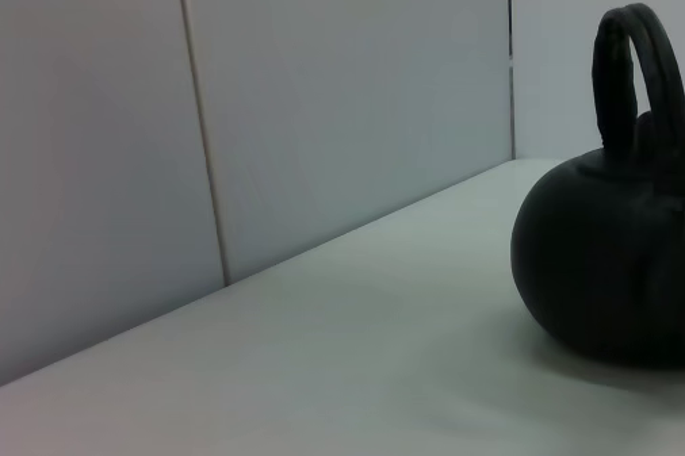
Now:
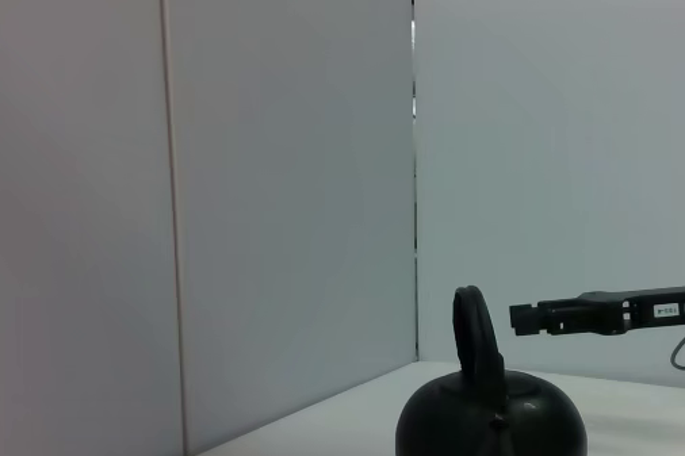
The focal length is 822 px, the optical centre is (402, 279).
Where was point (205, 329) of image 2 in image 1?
[235, 113]
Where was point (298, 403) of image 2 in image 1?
[368, 214]
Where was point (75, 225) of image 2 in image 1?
out of view
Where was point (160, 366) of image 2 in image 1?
[177, 162]
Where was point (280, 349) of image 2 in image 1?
[341, 144]
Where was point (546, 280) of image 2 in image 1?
out of view
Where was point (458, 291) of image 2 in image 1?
[608, 17]
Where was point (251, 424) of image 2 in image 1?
[309, 240]
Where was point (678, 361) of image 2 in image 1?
out of view
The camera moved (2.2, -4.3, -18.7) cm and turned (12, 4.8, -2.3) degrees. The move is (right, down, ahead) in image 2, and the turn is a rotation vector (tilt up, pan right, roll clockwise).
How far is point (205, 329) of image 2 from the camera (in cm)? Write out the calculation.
Match in image 1: (235, 113)
Lens distortion: small
Without the rotation = (235, 113) rotated by (-12, -4.8, 2.3) degrees = (169, 278)
Parallax in y = 278 - 329 = -51 px
Pixels from centre = 278 - 279 = -1 px
Depth = (focal length * move down - pixels from centre * move ahead) / parallax = (822 * (-4.3) - (-1) * (-18.7)) / (-51) = (-3534.6 - 18.7) / (-51) = -3553.3 / (-51) = 69.7 cm
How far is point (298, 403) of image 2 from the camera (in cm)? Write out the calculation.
Match in image 1: (368, 214)
Lens distortion: small
Without the rotation = (368, 214) rotated by (-12, -4.8, 2.3) degrees = (297, 384)
Parallax in y = 384 - 403 = -19 px
Pixels from centre = 384 - 279 = 105 px
Depth = (focal length * move down - pixels from centre * move ahead) / parallax = (822 * (-4.3) - 105 * (-18.7)) / (-19) = (-3534.6 - (-1963.5)) / (-19) = -1571.1 / (-19) = 82.7 cm
